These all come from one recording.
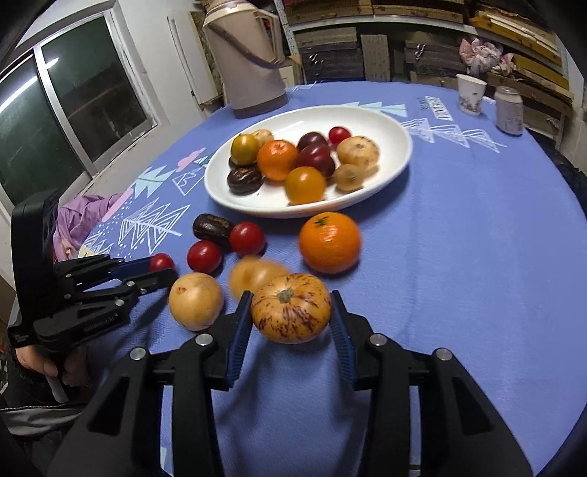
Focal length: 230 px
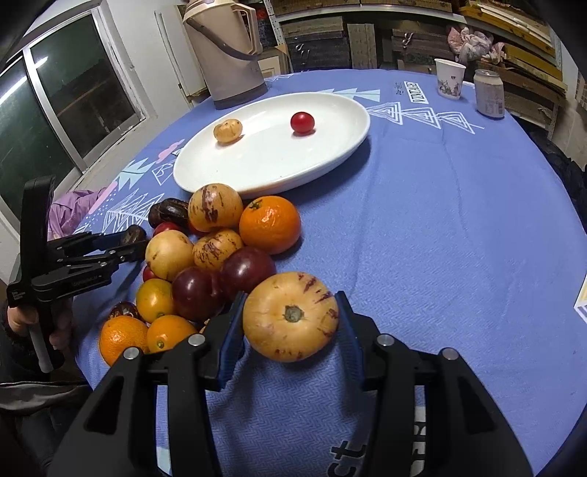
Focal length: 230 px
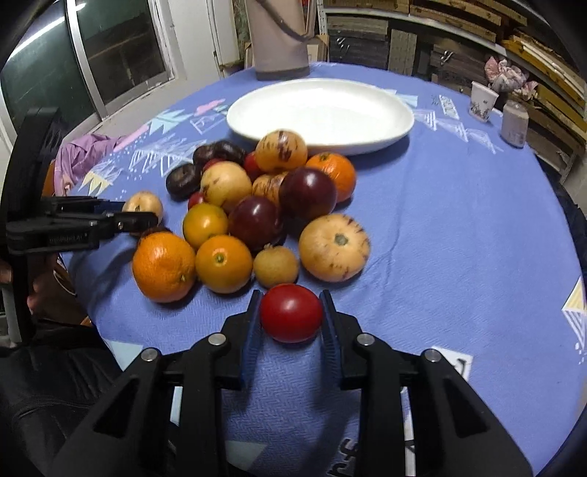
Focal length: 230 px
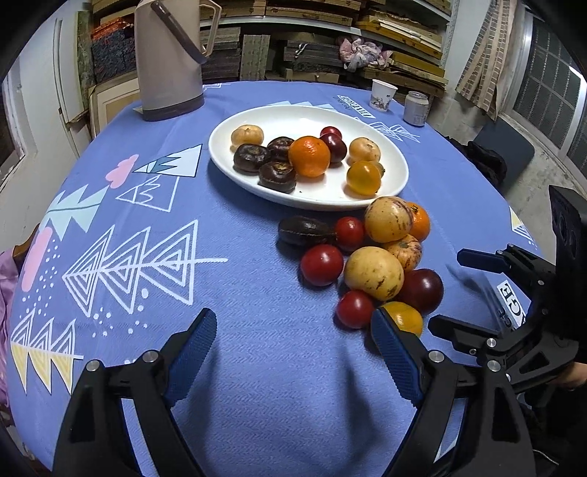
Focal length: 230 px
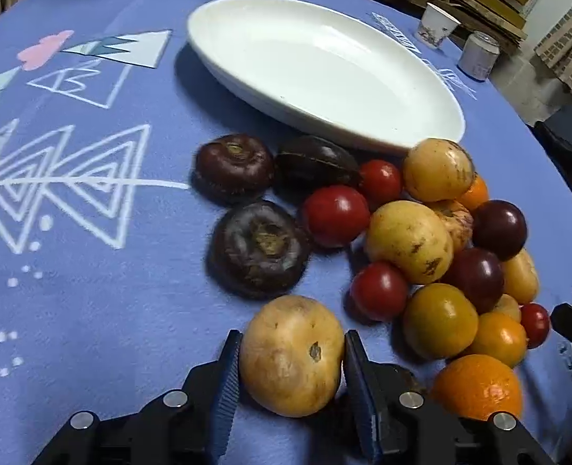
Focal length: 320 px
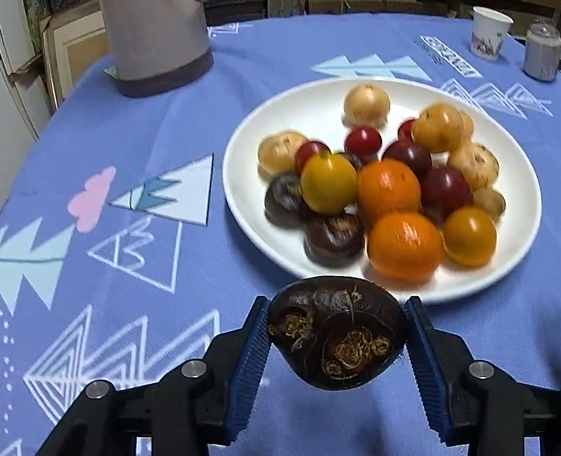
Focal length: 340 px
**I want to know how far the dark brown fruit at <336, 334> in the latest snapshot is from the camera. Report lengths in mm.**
100

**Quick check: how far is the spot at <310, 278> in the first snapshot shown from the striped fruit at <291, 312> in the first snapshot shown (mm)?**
22

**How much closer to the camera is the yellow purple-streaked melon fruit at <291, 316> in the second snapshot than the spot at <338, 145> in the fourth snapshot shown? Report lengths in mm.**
150

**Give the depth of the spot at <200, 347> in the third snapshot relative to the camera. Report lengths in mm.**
69

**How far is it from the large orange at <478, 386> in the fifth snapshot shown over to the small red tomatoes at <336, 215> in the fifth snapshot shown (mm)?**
98

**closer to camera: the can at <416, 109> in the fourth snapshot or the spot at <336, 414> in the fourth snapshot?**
spot at <336, 414> in the fourth snapshot

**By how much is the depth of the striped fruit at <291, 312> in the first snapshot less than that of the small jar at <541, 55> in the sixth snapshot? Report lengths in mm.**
270

